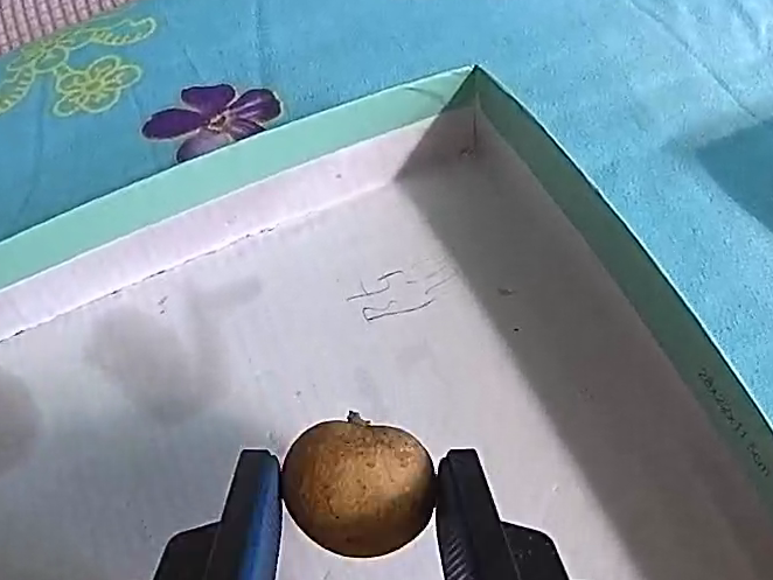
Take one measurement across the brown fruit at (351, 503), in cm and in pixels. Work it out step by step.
Actual span ≈ 2.3 cm
Opposite edges: (335, 552), (379, 424)
Apparent span = √((379 - 335)² + (552 - 424)²) = 135 px
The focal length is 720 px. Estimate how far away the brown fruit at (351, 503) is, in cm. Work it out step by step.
Distance = focal length · actual span / apparent span = 720 · 2.3 / 135 = 12.3 cm
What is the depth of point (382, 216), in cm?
19.8
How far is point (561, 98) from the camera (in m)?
0.217
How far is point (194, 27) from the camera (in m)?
0.270
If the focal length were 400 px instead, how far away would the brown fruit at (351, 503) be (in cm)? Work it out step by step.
Distance = focal length · actual span / apparent span = 400 · 2.3 / 135 = 6.8 cm
